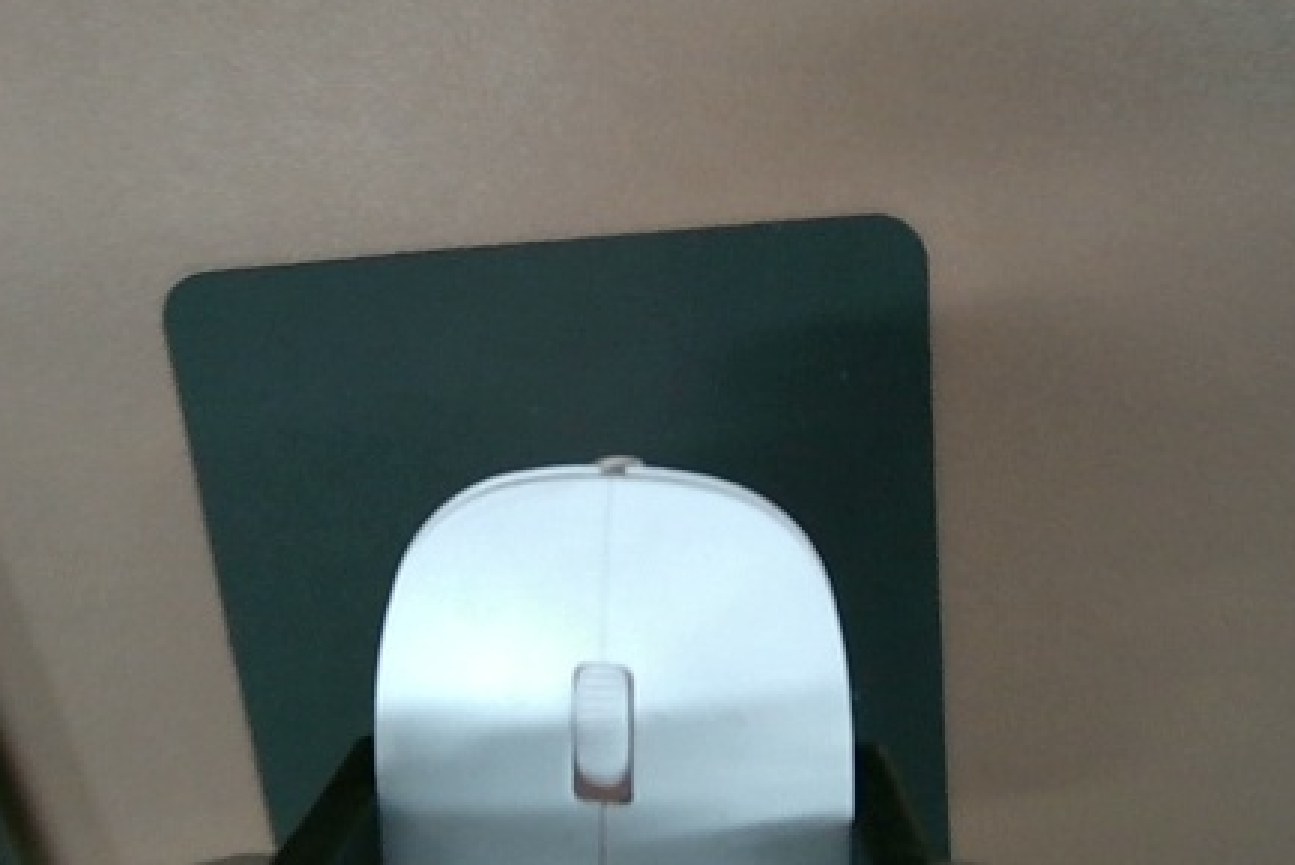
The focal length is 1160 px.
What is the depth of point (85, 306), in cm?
25.1
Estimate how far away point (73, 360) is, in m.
0.254
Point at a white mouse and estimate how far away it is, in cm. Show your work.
Position in the image: (617, 728)
Opposite edges: (378, 782), (850, 782)
Apparent size = 850 - 378 = 472 px
Real size: about 5.5 cm
Depth = focal length * real size / apparent size = 1160 * 5.5 / 472 = 13.5 cm
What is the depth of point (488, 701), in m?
0.133
